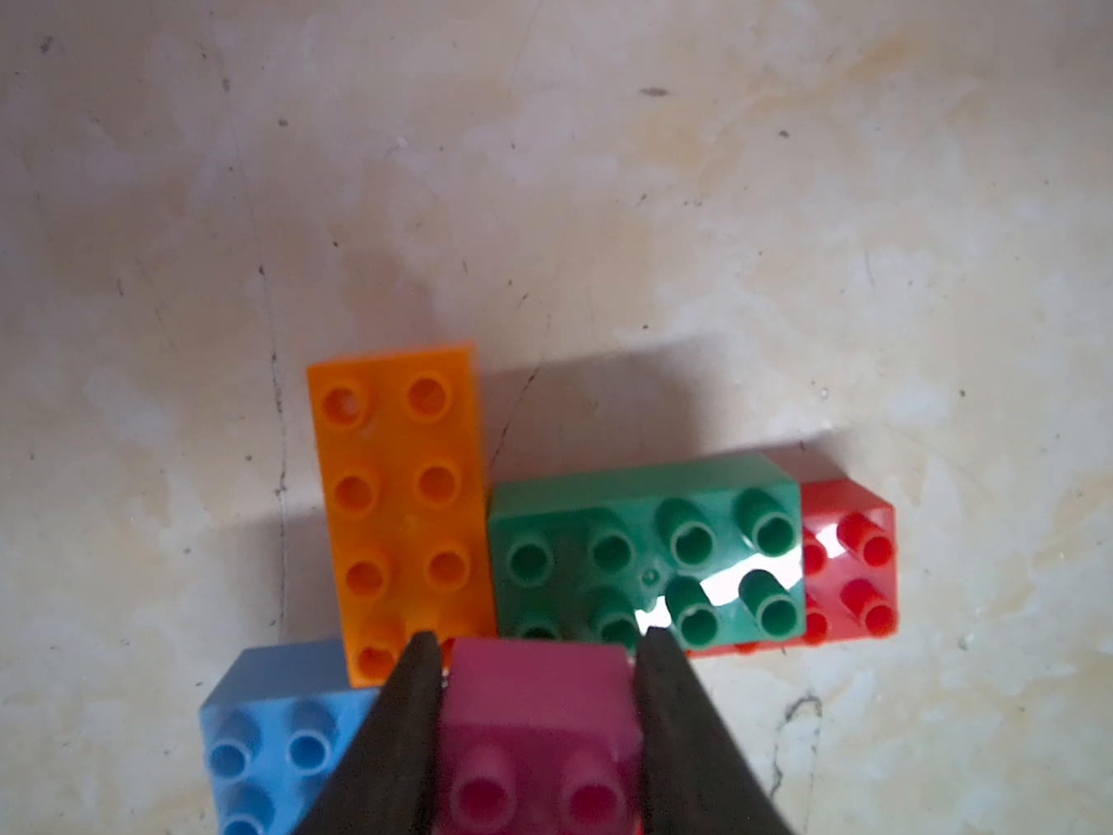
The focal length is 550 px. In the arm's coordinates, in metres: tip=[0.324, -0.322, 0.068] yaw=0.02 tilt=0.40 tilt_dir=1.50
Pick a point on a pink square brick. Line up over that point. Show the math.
Pink square brick: at (537, 724)
Going straight down, the gripper lands at: (533, 661)
Gap right in the picture: about 0.000 m
Gap up in the picture: about 0.005 m (measured in the arm's xy plane; from this camera angle, the point appears below the landing spot)
Picture right, in the arm's axes = (cos(yaw), sin(yaw)) = (cos(0.02), sin(0.02)) = (1.000, 0.020)
Picture up, in the arm's axes = (-sin(yaw), cos(yaw)) = (-0.020, 1.000)
Move = gap right * picture right + gap up * picture up = 0.000 * (1.000, 0.020) + 0.005 * (-0.020, 1.000) = (0.000, 0.005) m
Target = tip + move = (0.324, -0.322) + (0.000, 0.005) = (0.324, -0.317) m
Length of the move = sqrt(0.000^2 + 0.005^2) = 0.005 m
Lined up to begin with (within 0.02 m)? 0.005 < 0.02, so yes
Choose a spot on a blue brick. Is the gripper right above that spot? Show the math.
Blue brick: at (266, 748)
Going straight down, the gripper lands at: (533, 661)
Gap right in the picture: about -0.055 m
Gap up in the picture: about -0.028 m
Picture right, in the arm's axes = (cos(yaw), sin(yaw)) = (cos(0.02), sin(0.02)) = (1.000, 0.020)
Picture up, in the arm's axes = (-sin(yaw), cos(yaw)) = (-0.020, 1.000)
Move = gap right * picture right + gap up * picture up = -0.055 * (1.000, 0.020) + (-0.028) * (-0.020, 1.000) = (-0.054, -0.029) m
Target = tip + move = (0.324, -0.322) + (-0.054, -0.029) = (0.270, -0.351) m
Length of the move = sqrt((-0.054)^2 + (-0.029)^2) = 0.061 m
Lined up (within 0.02 m)? 0.061 >= 0.02, so no
